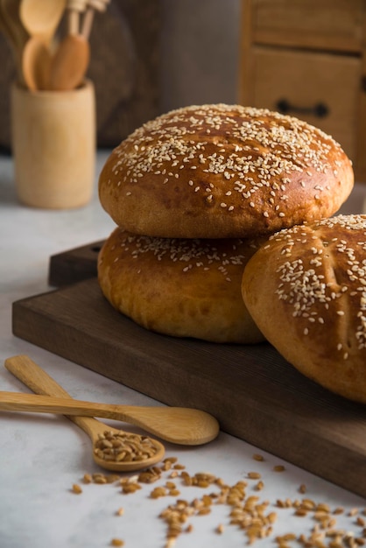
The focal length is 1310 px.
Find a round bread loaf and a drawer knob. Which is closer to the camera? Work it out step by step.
Round bread loaf: at (223, 174), depth ≈ 101.3 cm
Drawer knob: at (302, 110), depth ≈ 164.3 cm
Depths: 101.3 < 164.3
Closer to the camera: round bread loaf
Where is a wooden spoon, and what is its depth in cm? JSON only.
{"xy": [84, 422], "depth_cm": 96.1}
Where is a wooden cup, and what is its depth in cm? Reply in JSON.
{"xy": [53, 146], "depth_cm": 141.4}
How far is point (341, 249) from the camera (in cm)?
96.3
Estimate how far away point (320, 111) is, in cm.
163.0
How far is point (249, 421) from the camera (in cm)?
94.9
